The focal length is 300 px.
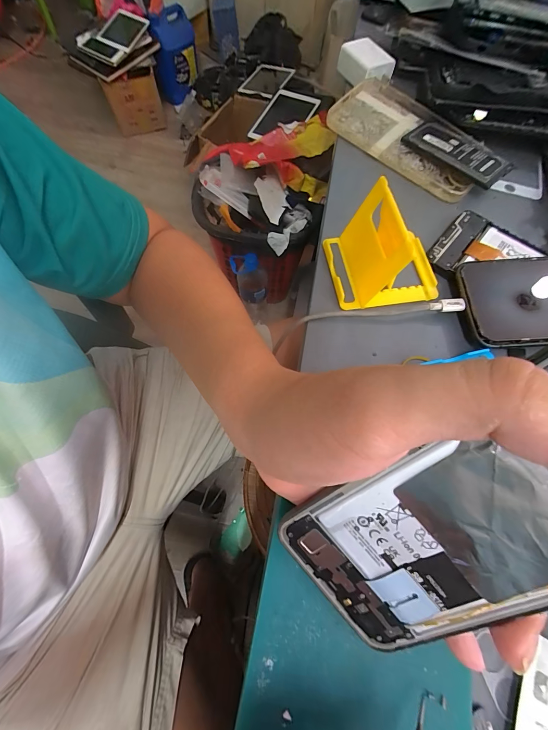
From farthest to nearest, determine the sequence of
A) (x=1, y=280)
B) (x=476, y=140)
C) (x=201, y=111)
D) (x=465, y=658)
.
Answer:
(x=201, y=111)
(x=476, y=140)
(x=1, y=280)
(x=465, y=658)

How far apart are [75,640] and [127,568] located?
75mm

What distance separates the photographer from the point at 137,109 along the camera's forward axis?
1.25m

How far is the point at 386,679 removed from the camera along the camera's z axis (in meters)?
0.15

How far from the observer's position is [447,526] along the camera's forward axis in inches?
4.53

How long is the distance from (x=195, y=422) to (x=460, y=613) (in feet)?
1.13

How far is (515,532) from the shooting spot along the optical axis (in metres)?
0.10

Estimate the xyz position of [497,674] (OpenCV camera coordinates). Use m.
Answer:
(0.119, 0.165, 0.161)

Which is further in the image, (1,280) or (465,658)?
(1,280)

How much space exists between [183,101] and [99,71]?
346mm

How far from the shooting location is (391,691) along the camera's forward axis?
0.14 meters

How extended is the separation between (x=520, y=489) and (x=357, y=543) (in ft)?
0.23

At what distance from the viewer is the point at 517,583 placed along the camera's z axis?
10.8 centimetres

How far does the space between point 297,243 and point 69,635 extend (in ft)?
2.63

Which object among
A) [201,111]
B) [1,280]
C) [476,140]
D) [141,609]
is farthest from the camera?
[201,111]

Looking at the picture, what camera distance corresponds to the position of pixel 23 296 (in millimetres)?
218

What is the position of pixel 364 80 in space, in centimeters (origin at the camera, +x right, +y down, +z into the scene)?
(9.3, -29.1, 30.8)

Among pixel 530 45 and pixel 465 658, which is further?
pixel 530 45

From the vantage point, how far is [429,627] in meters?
0.13

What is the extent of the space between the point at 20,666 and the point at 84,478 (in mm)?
217

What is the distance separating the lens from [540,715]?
15.0 centimetres

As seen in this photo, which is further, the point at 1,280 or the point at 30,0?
the point at 30,0

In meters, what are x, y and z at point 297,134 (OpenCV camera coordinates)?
(0.059, -0.592, 0.772)
